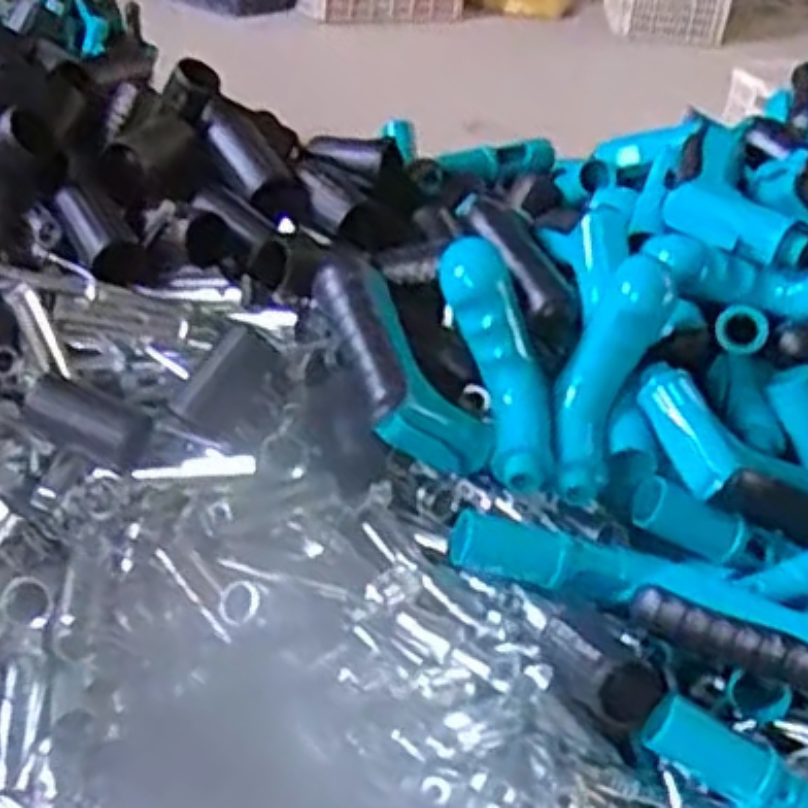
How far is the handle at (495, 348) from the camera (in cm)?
67.6
